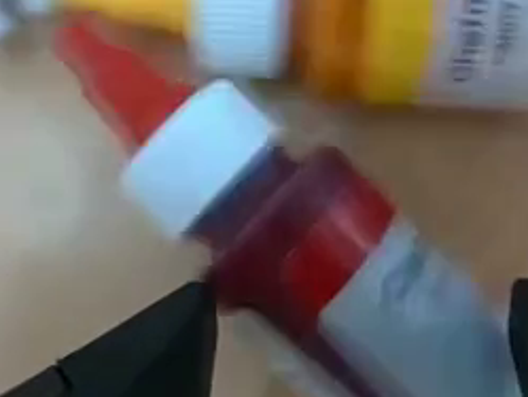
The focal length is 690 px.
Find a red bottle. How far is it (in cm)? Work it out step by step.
Pixel: (323, 262)
Endpoints: (280, 330), (396, 212)
Size in the image = sqrt((396 - 280)^2 + (330 - 212)^2) = 165 px
Real size ≈ 2.7 cm
Distance from the camera = focal length * real size / size in the image = 690 * 2.7 / 165 = 11.3 cm
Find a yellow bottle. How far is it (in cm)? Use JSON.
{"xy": [444, 7], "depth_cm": 10.5}
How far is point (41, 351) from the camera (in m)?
0.133
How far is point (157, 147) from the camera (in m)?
0.108
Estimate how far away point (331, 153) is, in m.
0.114
